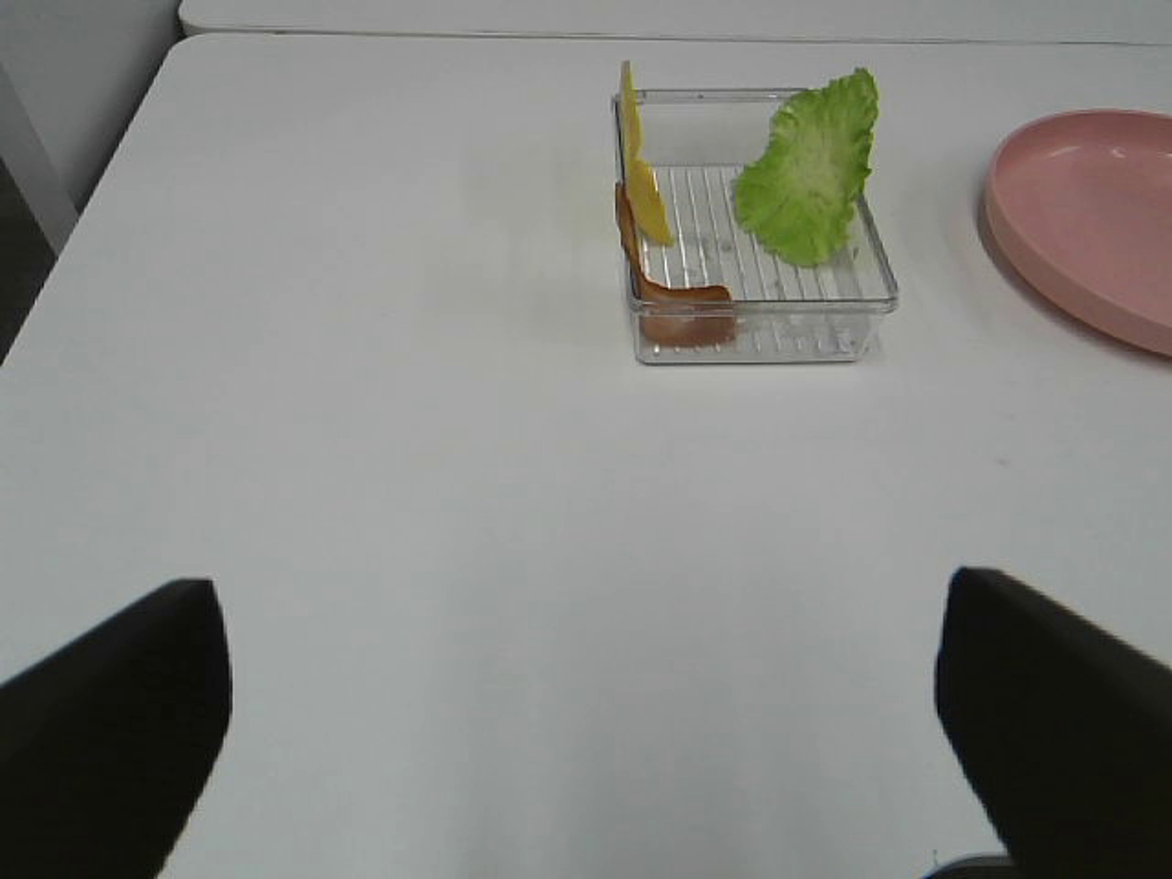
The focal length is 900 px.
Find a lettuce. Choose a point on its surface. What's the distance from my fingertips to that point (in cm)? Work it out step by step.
Where the fingertips would meet: at (581, 636), depth ≈ 12.1 cm
Lettuce: at (810, 165), depth ≈ 51.0 cm
Forward = object depth - fingertip depth = 51.0 - 12.1 = 38.9 cm
Right of the fingertips ≈ 12.8 cm
Down from the fingertips ≈ -16.3 cm
Straight-line distance = √(forward² + right² + down²) = √(38.9² + 12.8² + (-16.3)²) = 44.1 cm
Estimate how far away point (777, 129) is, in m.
0.525
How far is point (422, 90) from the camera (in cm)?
63.3
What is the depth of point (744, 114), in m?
0.566
